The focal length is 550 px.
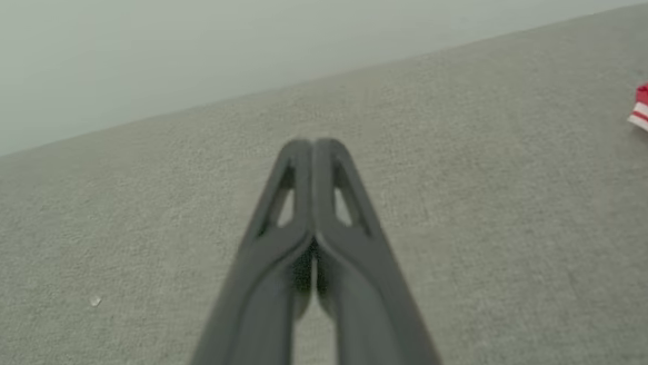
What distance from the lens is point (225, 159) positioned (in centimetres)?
40.0

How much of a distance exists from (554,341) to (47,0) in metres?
0.670

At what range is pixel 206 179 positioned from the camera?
15.00 inches

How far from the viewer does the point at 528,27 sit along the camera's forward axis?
64.3 cm

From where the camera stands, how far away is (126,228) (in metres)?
0.357

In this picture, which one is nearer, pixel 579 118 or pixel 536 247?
pixel 536 247

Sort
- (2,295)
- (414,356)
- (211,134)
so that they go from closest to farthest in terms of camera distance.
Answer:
(414,356)
(2,295)
(211,134)

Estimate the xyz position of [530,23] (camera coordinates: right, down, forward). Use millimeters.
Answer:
(247, -191, 641)

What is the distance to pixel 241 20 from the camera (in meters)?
0.648

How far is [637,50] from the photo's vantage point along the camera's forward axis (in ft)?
1.284

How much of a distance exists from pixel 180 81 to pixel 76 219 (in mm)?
349

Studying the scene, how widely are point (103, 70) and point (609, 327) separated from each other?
0.649 metres

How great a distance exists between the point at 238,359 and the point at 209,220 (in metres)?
0.282

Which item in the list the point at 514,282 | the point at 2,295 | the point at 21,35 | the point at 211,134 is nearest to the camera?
the point at 514,282

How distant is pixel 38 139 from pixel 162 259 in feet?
1.797

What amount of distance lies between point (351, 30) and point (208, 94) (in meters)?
0.205

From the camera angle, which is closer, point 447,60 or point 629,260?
point 629,260

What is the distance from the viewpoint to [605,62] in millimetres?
384

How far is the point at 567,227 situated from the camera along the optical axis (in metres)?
0.269

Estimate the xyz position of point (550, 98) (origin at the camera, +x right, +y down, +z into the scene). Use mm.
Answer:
(151, -57, 362)

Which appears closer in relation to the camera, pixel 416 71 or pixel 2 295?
pixel 2 295

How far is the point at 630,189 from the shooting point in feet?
0.918

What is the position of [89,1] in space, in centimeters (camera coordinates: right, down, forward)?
(-29.1, -22.4, 64.1)
